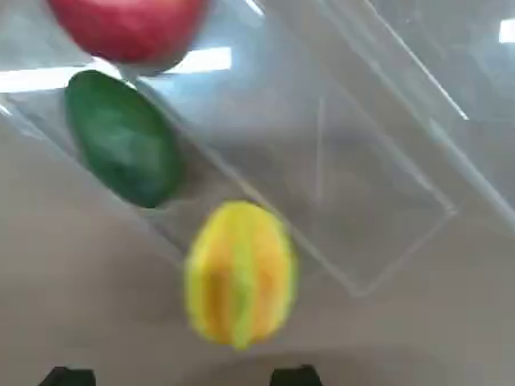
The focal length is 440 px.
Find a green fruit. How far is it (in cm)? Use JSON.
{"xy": [127, 145], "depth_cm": 26.1}
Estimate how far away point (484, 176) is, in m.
0.361
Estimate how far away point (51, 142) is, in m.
0.341
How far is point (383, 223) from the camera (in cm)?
37.0
